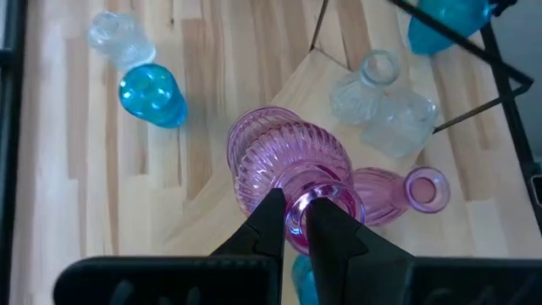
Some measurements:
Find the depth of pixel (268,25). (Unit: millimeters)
Maybe 441 mm.
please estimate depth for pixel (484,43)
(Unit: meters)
I'd say 0.441 m.
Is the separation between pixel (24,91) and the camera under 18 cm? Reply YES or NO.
NO.
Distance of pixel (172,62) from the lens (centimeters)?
42.5 cm from the camera.
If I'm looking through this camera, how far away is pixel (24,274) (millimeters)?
Approximately 359 mm.
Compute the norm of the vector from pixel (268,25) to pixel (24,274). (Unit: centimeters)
They're about 49.3 cm apart.
